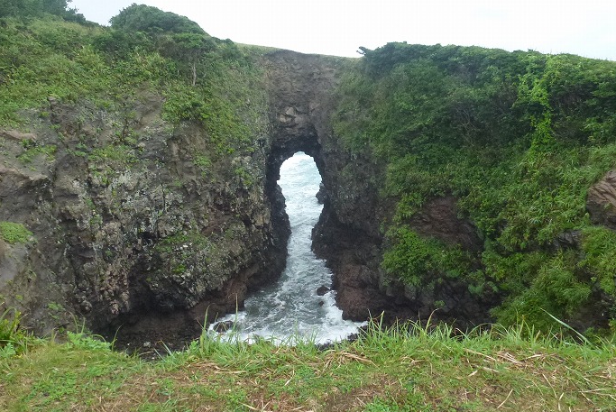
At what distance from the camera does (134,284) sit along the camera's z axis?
49.8ft

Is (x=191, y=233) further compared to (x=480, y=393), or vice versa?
(x=191, y=233)

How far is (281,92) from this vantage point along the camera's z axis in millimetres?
24577

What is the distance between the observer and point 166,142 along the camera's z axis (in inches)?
632

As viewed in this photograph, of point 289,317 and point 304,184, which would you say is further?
point 304,184

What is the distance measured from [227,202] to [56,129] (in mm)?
7325

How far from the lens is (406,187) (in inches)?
677

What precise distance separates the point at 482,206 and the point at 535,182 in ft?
6.29

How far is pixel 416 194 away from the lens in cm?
1684

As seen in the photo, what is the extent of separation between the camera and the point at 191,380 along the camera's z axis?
3.87 meters

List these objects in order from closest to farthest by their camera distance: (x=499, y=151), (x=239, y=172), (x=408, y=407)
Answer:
(x=408, y=407), (x=499, y=151), (x=239, y=172)

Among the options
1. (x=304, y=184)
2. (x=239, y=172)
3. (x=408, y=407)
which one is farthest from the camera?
(x=304, y=184)

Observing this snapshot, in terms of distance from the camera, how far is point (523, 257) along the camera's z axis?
12.7 meters

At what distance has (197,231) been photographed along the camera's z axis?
16488mm

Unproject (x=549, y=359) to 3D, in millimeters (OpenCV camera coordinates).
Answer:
(2522, 1598, 4161)

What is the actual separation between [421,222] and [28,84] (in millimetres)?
16105

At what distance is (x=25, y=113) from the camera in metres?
12.9

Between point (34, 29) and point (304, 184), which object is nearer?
point (34, 29)

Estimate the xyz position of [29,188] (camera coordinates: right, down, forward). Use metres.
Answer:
(-8.51, -0.53, 11.57)

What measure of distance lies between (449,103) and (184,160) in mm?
11827

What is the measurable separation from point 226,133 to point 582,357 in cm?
1668

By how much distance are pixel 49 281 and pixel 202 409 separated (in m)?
10.6

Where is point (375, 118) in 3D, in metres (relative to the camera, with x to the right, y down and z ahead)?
(3.55, -4.62, 20.40)
